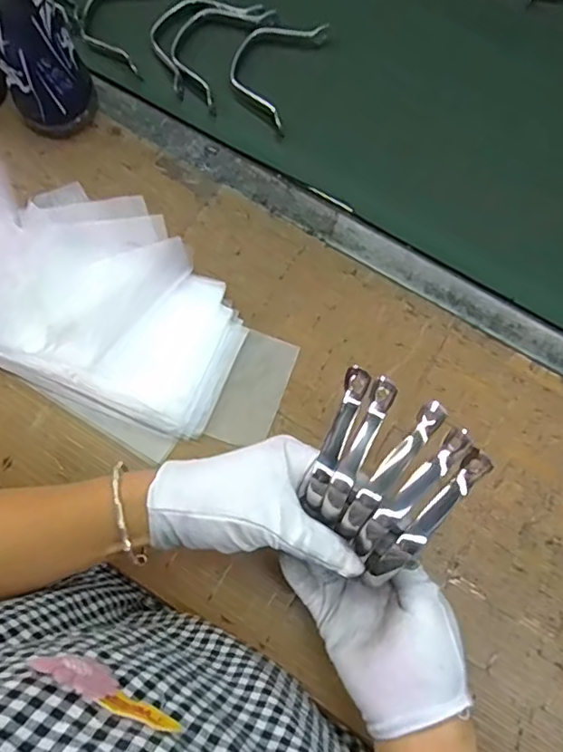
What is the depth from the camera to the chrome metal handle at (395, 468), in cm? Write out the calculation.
Edge pixels: (441, 404), (340, 535)
Physical size across the line of sight ≈ 9.7 cm
Size in the image = √((441 − 340)² + (535 − 404)²) = 165 px
Focal length ≈ 580 px
Depth = focal length × physical size ÷ size in the image = 580 × 9.7 ÷ 165 = 34.1 cm
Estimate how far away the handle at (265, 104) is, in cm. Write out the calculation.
Edge pixels: (326, 23), (276, 131)
Physical size across the line of sight ≈ 11.4 cm
Size in the image = √((326 − 276)² + (131 − 23)²) = 119 px
Depth = focal length × physical size ÷ size in the image = 580 × 11.4 ÷ 119 = 55.6 cm
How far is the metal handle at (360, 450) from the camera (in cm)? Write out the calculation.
Edge pixels: (389, 379), (325, 523)
Physical size across the line of sight ≈ 9.3 cm
Size in the image = √((389 − 325)² + (523 − 379)²) = 158 px
Depth = focal length × physical size ÷ size in the image = 580 × 9.3 ÷ 158 = 34.1 cm
